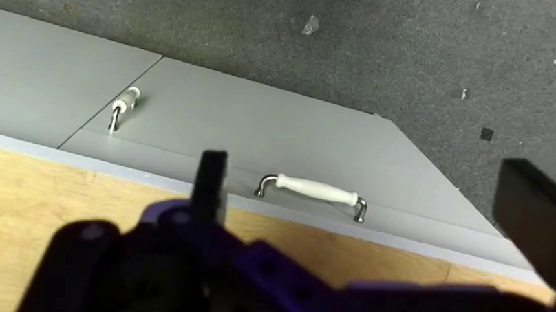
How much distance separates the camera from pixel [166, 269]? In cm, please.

11.3 cm

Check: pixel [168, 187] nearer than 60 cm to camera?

Yes

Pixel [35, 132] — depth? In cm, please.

48.6 cm

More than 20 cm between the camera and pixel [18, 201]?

Yes

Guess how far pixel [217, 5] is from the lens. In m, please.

1.156 m

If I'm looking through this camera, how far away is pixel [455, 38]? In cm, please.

122.1 cm

